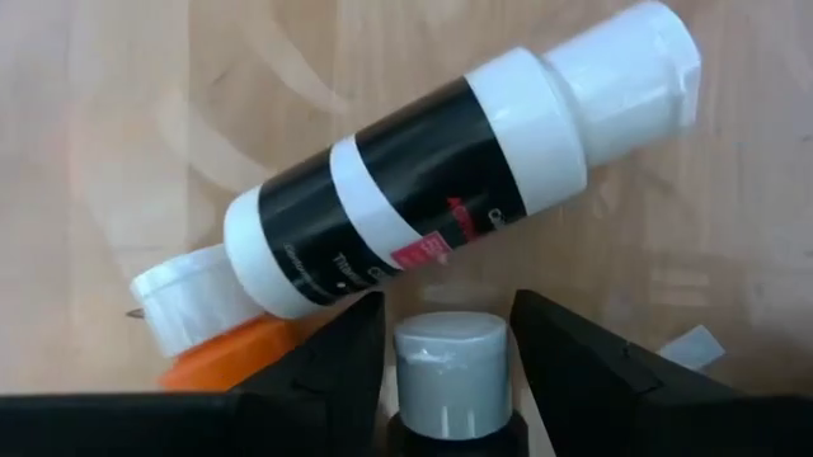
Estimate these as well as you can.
(1) What's the offset between my fingertips and the white-and-black bottle located at (419, 191), per axis of my own frame (inches)? Positive means right and up and forward.
Solution: [-0.3, +1.5, -0.9]
(2) If I'm looking through this camera, how far away is the pale cap located at (445, 362) (inches)?
Solution: 3.4
(3) How far must the arm move sideways so the gripper is aligned with the pale cap located at (445, 362) (inches)? Use signs: + is right.
Solution: -0.1
